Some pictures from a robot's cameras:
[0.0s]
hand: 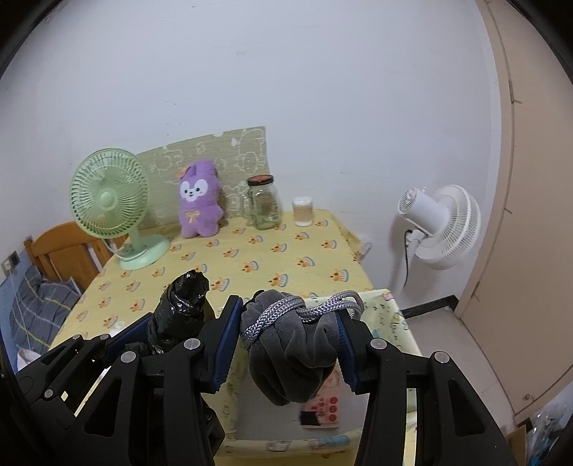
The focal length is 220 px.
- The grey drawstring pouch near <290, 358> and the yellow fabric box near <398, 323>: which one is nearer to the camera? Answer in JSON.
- {"value": "grey drawstring pouch"}
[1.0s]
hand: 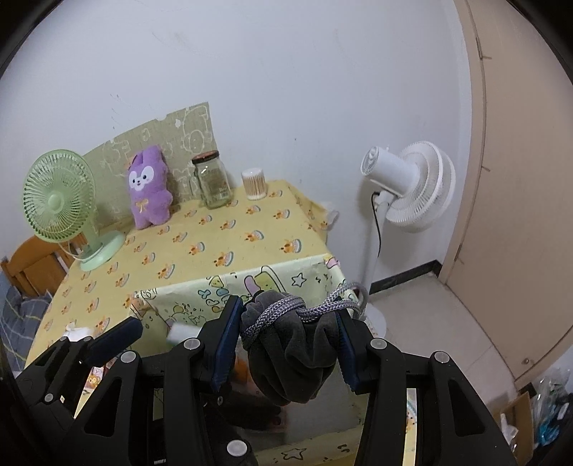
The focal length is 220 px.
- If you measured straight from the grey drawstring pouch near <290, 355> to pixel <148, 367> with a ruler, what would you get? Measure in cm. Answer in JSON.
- {"value_cm": 5.9}
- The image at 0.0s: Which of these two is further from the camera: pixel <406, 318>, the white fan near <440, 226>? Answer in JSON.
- {"value": "pixel <406, 318>"}
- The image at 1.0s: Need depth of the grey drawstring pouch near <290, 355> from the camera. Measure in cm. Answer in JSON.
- {"value_cm": 8.7}
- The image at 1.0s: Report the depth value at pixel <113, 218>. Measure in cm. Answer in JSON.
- {"value_cm": 58.3}
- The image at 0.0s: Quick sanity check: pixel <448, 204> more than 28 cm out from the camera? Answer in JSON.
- {"value": true}
